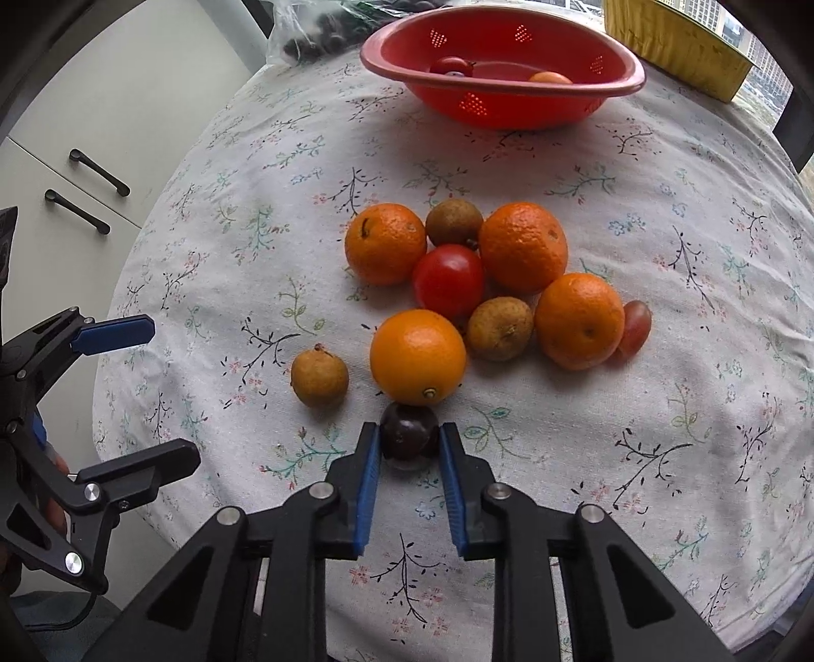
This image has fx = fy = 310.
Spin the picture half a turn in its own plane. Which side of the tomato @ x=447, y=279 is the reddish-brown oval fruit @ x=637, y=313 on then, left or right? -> left
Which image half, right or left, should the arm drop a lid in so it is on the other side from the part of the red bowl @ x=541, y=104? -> left
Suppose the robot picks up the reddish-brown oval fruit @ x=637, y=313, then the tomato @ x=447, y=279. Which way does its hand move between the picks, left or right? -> left
